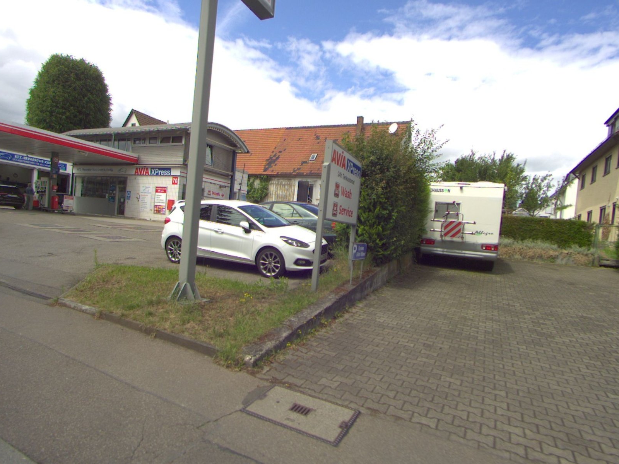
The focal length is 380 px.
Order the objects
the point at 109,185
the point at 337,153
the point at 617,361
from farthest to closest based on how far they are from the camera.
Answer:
the point at 109,185 > the point at 337,153 > the point at 617,361

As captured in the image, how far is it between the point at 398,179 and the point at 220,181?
2173 cm

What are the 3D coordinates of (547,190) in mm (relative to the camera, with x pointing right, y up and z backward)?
(13117, 2221, -21954)

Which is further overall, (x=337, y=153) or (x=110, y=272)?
(x=110, y=272)

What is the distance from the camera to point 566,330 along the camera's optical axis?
6430 millimetres

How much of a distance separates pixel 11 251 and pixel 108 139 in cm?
2207

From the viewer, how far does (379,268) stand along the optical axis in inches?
338

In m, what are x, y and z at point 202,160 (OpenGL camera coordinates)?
(-1.43, 0.92, -5.07)

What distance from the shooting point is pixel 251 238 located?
7.85 m

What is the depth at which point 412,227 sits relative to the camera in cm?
978

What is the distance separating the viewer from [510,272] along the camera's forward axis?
12562 mm

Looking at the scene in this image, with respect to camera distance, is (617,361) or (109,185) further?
(109,185)

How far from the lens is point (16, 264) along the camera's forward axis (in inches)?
303

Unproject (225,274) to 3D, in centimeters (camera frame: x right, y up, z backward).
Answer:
(-177, -86, -788)

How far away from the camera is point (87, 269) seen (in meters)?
7.63

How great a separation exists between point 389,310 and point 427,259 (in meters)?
6.97

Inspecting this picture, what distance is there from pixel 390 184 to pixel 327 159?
2494 millimetres

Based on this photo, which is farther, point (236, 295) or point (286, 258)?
point (286, 258)

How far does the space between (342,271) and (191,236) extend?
12.4 feet

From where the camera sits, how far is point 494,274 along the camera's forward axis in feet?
38.8

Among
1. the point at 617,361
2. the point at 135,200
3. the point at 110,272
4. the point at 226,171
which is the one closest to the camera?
the point at 617,361

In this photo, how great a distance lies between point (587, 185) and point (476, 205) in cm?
2616

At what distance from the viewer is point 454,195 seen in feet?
39.6
